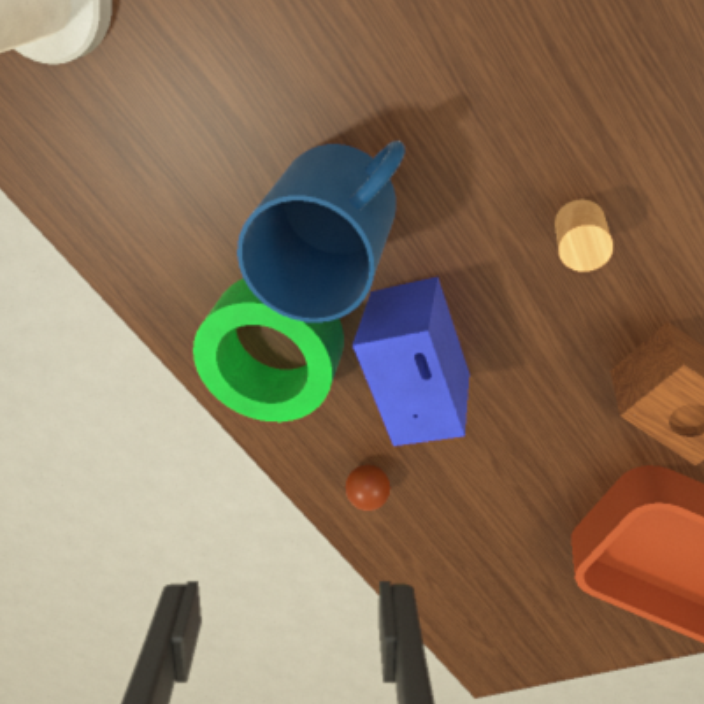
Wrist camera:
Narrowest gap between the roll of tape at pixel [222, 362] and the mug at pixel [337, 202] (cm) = 3.2
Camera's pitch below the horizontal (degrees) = 54
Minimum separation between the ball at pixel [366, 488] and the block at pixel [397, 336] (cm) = 8.9
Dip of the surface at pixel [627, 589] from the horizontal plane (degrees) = 90
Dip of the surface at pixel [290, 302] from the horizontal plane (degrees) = 89
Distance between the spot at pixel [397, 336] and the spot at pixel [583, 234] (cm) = 13.6
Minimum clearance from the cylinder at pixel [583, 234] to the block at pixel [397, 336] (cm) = 9.2
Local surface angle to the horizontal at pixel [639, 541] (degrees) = 0
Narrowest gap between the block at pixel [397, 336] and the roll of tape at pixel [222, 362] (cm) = 3.4
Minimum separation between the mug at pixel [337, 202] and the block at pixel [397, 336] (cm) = 3.4
